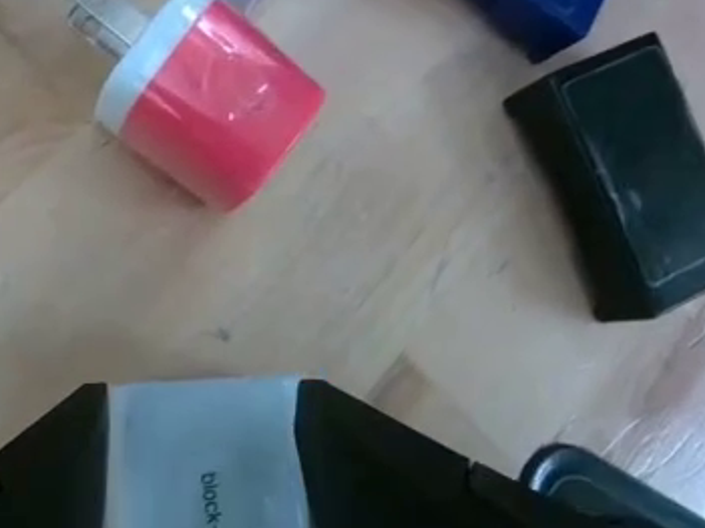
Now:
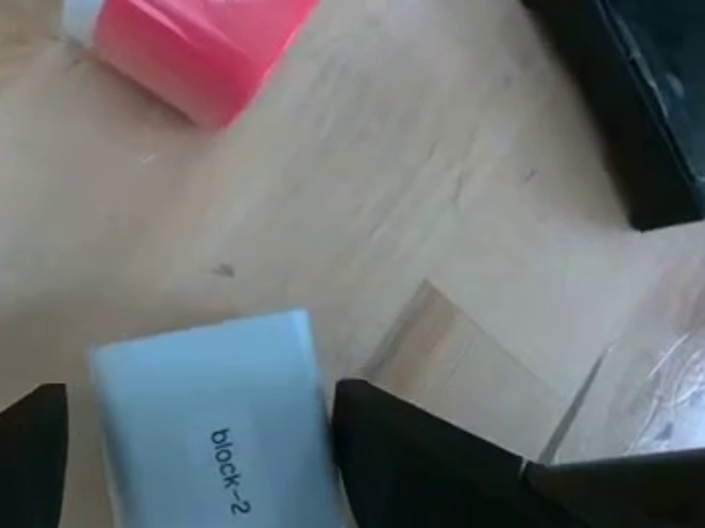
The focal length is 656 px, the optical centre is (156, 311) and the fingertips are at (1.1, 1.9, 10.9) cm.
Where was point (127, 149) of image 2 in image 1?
[143, 222]
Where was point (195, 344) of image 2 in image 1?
[197, 394]
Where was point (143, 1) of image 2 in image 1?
[168, 104]
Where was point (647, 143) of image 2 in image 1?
[608, 247]
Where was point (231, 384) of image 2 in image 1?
[222, 434]
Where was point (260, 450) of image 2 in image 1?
[240, 493]
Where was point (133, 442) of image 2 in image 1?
[134, 476]
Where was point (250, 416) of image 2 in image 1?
[235, 463]
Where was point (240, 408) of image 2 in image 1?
[227, 455]
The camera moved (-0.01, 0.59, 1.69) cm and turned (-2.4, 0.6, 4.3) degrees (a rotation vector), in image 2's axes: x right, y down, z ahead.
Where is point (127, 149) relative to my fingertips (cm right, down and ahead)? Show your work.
Same point in image 1: (143, 222)
Lens distortion: small
With the camera's turn undone = (143, 222) rotated by (2.4, -0.6, -4.3) degrees = (128, 195)
Shift in y = 195 − 149 = 46 px
Pixels from centre = 195 − 311 = -116 px
Depth = (focal length × move down − pixels from centre × move ahead) ÷ shift = (656 × 0.59 − (-116) × 1.69) ÷ 46 = (387.04 − (-196.04)) ÷ 46 = 583.08 ÷ 46 = 12.7 cm
Right of the camera = (x − centre x) × depth ÷ focal length = (127 − 156) × 12.7 ÷ 656 = -0.6 cm
Down from the camera = (y − centre y) × depth ÷ focal length = (149 − 311) × 12.7 ÷ 656 = -3.1 cm
Offset = (right, down, depth) − fingertips = (-0.6, -3.1, 12.7) − (1.1, 1.9, 10.9) = (-1.7, -5.0, 1.8) cm
Between the fingers? no
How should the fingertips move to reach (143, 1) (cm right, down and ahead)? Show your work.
Same point in image 1: (168, 104)
Lens distortion: small
With the camera's turn undone = (168, 104) rotated by (2.4, -0.6, -4.3) degrees = (144, 73)
Shift in y = 73 − 1 = 72 px
Pixels from centre = 73 − 311 = -238 px
Depth = (focal length × move down − pixels from centre × move ahead) ÷ shift = (656 × 0.59 − (-238) × 1.69) ÷ 72 = (387.04 − (-402.22)) ÷ 72 = 789.26 ÷ 72 = 11.0 cm
Right of the camera = (x − centre x) × depth ÷ focal length = (143 − 156) × 11.0 ÷ 656 = -0.2 cm
Down from the camera = (y − centre y) × depth ÷ focal length = (1 − 311) × 11.0 ÷ 656 = -5.2 cm
Offset = (right, down, depth) − fingertips = (-0.2, -5.2, 11.0) − (1.1, 1.9, 10.9) = (-1.3, -7.1, 0.1) cm
Between the fingers? no
